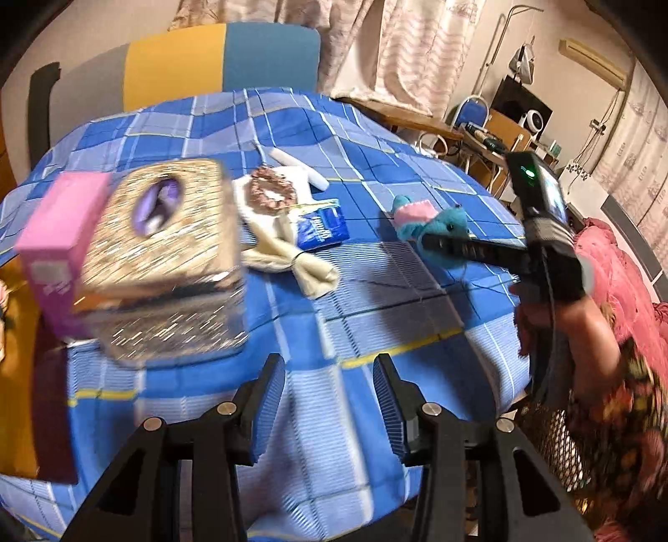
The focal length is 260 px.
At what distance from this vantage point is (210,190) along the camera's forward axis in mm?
171

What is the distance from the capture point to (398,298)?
0.905ft

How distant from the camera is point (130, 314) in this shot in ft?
0.383

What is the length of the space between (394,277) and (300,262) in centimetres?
12.1

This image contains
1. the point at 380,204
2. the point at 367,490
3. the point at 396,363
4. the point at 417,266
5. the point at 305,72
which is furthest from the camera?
the point at 305,72

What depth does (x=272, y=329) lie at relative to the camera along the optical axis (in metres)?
0.211

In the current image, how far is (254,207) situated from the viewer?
11.64 inches

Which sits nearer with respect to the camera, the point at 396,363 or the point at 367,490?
the point at 367,490

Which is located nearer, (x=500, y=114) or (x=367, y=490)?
(x=367, y=490)

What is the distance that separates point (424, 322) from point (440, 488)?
23.2 centimetres

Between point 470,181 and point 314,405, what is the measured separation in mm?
704

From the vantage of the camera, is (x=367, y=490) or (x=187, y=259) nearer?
(x=187, y=259)

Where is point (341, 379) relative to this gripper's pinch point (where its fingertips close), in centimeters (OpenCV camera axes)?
(1.1, 3.7, 7.3)

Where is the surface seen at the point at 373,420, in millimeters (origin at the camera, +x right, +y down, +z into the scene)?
(37, 105, 189)

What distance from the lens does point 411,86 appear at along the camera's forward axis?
38.57 inches

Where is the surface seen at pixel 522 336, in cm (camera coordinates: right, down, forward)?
(16.9, 3.9, 17.4)

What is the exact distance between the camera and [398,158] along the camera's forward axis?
0.538m

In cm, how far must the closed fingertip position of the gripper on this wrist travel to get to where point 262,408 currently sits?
5.6

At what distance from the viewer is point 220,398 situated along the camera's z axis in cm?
17.5

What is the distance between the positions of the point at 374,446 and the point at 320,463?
1.82 inches

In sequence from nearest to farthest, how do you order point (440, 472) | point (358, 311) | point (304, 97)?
point (440, 472) < point (358, 311) < point (304, 97)

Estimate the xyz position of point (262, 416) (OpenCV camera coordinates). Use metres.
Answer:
(-0.023, 0.043, 0.079)

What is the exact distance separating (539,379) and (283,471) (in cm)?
22.2

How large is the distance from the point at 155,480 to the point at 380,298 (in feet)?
0.833

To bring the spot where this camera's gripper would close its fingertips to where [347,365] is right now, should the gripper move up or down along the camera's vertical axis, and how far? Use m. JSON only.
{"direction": "down", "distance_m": 0.029}

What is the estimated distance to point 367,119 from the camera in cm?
71.3

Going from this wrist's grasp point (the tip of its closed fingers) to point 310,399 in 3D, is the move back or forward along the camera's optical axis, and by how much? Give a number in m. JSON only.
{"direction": "forward", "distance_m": 0.057}
